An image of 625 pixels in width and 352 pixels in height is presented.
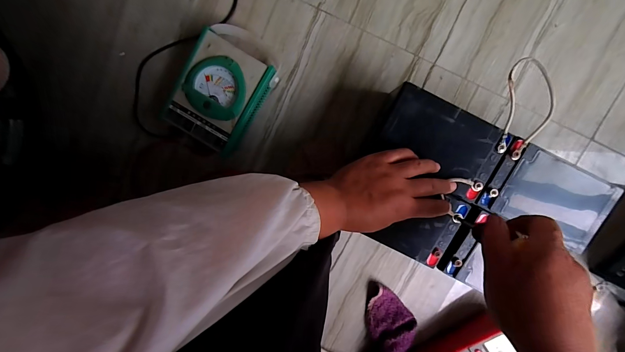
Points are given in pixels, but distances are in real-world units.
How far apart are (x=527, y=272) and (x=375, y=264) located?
0.265m

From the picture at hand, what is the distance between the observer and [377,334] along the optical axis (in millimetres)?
476

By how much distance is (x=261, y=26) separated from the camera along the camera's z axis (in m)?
0.428

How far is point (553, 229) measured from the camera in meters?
0.248

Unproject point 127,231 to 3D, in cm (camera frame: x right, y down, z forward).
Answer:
(-9.5, 2.8, 14.1)

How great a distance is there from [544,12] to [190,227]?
0.562 m

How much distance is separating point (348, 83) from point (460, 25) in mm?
189

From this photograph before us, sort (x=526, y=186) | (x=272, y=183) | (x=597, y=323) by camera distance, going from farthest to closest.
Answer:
(x=597, y=323) → (x=526, y=186) → (x=272, y=183)

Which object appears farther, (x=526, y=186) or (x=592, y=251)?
(x=592, y=251)

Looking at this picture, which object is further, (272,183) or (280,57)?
(280,57)

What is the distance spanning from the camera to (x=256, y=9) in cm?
43.0

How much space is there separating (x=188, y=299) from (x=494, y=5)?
0.540m

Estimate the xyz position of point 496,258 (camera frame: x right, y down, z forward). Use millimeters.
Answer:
(167, 75, 251)

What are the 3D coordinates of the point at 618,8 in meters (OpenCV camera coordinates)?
(0.453, -0.249, 0.410)

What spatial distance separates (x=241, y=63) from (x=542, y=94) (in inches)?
17.89

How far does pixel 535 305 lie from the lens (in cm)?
22.0

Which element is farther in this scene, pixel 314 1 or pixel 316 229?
pixel 314 1

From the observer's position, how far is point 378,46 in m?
0.432

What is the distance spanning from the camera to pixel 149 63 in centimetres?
44.8

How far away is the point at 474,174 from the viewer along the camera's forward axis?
35.0cm

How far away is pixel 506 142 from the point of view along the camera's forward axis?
0.345m

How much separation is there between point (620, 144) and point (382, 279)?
43.3 centimetres

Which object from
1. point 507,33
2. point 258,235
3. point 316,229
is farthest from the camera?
point 507,33
